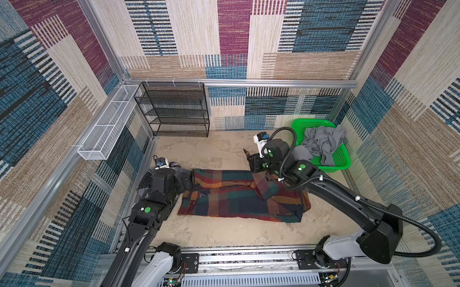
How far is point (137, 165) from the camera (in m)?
1.094
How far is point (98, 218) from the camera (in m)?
0.770
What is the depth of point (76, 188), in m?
0.662
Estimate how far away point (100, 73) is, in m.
0.803
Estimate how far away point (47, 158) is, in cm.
55.7
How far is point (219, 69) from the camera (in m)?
0.939
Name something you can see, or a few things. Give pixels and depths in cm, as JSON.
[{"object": "black wire mesh shelf", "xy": [172, 109], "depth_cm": 113.0}, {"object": "white wire mesh tray", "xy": [99, 143], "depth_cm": 71.7}]
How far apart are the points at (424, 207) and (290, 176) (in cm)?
52.1
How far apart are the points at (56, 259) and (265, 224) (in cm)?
76.6
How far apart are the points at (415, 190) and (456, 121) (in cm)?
26.2
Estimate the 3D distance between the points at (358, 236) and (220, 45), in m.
0.892
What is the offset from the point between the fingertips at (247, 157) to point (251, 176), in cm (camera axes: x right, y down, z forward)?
1.9, 7.6, -0.9
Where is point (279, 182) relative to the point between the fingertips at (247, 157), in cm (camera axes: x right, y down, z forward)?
8.3, 6.5, -21.0
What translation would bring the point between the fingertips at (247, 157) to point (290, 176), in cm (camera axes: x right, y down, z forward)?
11.2, 4.4, -22.9
